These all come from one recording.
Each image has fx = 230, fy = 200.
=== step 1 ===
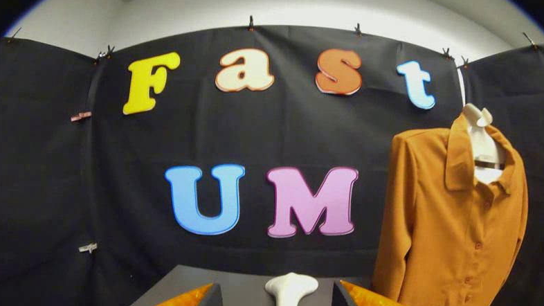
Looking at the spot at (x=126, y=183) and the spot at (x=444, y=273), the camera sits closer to the spot at (x=444, y=273).
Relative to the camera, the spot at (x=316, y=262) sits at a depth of 85.7cm.
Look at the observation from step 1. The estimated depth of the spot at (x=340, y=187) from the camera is 89.2cm.
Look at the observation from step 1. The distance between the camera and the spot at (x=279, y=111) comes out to 91.1cm.
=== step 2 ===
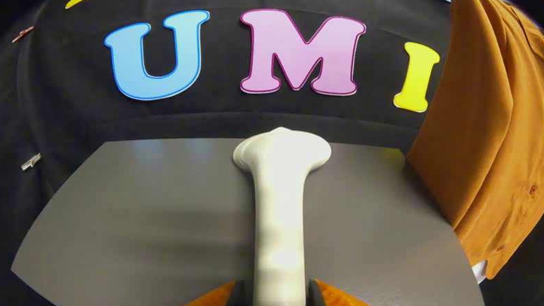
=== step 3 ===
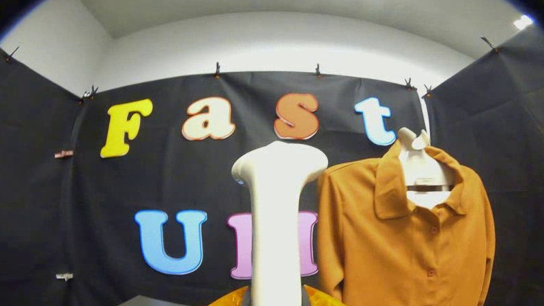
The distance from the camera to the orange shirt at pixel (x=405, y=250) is 33.7cm.
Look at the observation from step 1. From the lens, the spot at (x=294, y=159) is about 89.9cm away.
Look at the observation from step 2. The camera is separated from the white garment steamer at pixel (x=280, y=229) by 16.2cm.
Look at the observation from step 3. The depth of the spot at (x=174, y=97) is 104.2cm.
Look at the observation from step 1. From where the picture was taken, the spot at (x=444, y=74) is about 93.8cm away.
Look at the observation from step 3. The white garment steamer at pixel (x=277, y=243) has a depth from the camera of 12.2cm.
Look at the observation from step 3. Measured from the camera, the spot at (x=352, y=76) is 119.0cm away.
